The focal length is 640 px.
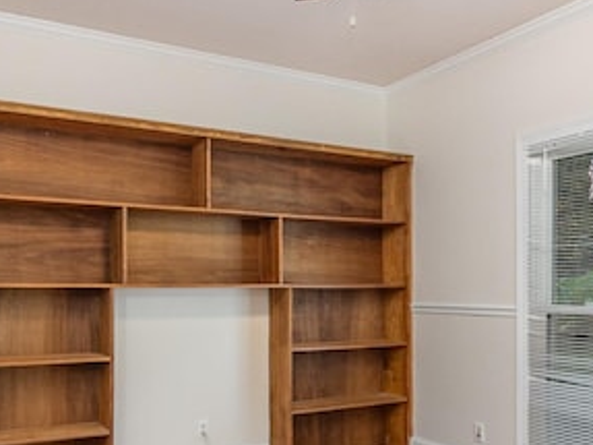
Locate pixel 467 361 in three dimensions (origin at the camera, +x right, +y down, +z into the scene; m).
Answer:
(1.09, 0.89, 4.01)

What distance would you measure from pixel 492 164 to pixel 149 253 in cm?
215

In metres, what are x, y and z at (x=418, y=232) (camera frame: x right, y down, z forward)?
(0.85, 0.09, 4.51)

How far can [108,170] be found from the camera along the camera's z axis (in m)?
3.76

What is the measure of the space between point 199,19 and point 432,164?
1796 mm

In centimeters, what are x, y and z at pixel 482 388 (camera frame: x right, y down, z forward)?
(115, 103, 389)

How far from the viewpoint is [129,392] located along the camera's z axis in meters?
3.74

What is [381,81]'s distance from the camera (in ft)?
15.8

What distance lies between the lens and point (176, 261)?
3.92 meters

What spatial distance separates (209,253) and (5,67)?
154cm

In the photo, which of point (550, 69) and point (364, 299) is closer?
point (550, 69)

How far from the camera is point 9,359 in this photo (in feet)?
10.6

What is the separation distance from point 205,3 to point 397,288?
2.22m

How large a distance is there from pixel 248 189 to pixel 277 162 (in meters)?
0.29

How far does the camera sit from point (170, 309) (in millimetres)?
3925

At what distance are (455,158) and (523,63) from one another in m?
0.71

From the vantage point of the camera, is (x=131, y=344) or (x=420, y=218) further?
(x=420, y=218)

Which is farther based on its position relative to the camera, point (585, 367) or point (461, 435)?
point (461, 435)

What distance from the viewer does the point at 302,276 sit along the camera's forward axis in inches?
170

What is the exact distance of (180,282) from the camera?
3880 millimetres

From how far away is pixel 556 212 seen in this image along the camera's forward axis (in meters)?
3.61
